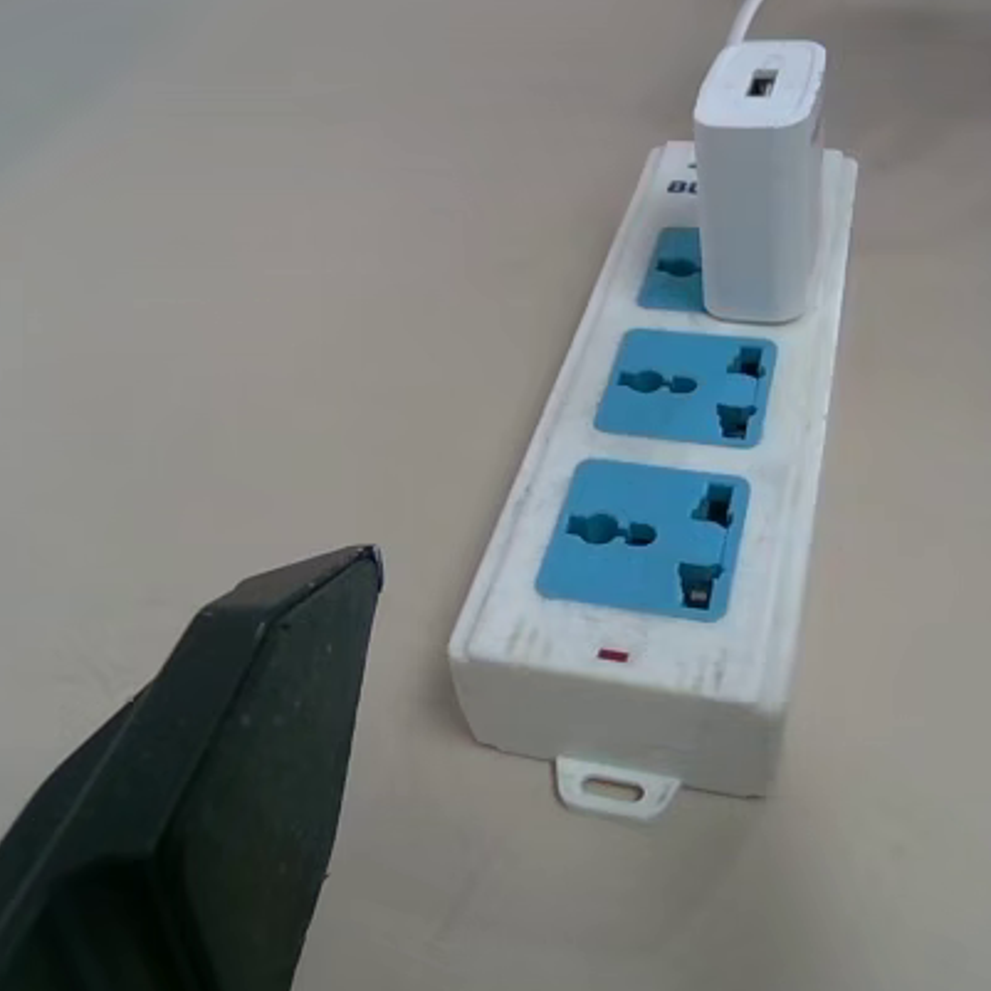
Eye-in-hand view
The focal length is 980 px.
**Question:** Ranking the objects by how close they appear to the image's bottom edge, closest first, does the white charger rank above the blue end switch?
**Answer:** no

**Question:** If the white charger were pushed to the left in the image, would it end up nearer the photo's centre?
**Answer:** yes

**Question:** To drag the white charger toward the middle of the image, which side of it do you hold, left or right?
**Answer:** left

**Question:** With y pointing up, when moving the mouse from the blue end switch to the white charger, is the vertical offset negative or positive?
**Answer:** positive

